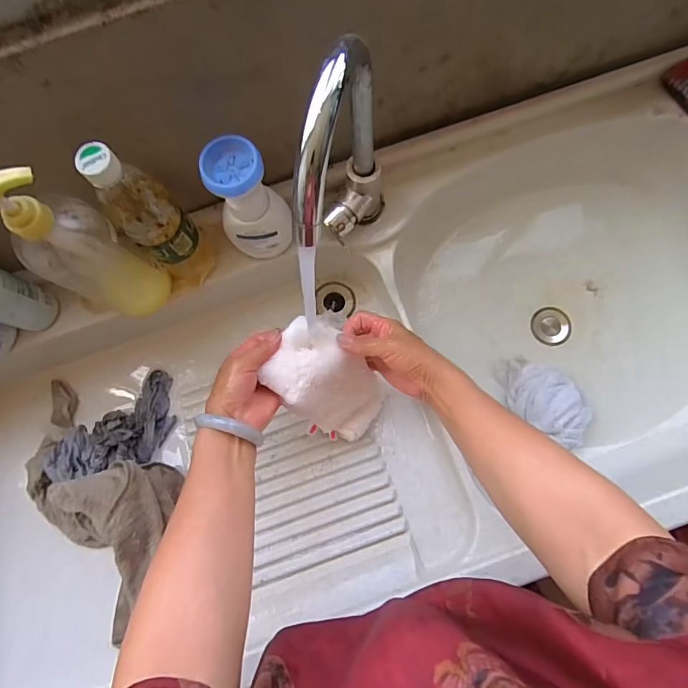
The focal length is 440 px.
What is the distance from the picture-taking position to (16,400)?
698 mm

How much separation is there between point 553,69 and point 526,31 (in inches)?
4.74

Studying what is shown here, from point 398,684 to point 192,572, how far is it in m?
0.168

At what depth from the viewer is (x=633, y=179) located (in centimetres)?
68.8

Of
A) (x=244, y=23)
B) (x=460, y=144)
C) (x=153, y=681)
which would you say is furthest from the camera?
(x=460, y=144)

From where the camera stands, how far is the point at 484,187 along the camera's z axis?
682 millimetres

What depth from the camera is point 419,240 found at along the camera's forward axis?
67.9 cm

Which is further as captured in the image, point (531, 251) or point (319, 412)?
point (531, 251)

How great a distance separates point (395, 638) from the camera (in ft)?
0.987

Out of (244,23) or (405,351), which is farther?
(405,351)

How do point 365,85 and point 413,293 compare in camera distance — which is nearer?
point 365,85

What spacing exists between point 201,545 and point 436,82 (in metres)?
0.554

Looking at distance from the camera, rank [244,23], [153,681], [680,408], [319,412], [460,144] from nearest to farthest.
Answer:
[153,681]
[244,23]
[319,412]
[460,144]
[680,408]

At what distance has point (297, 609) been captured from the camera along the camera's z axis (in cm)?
54.5

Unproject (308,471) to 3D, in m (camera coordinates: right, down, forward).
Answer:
(-0.049, 0.177, 0.606)

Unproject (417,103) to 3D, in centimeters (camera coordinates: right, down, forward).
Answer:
(9.3, -30.4, 55.0)

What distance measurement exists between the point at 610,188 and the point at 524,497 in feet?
1.915

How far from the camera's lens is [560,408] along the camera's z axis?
2.065 ft

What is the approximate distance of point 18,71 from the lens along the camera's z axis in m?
0.343

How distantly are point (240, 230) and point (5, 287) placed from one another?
11.13 inches

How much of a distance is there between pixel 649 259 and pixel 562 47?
37.4cm

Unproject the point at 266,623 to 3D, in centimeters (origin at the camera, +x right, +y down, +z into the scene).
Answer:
(-9.6, 34.8, 54.2)

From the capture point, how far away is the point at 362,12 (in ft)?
1.330
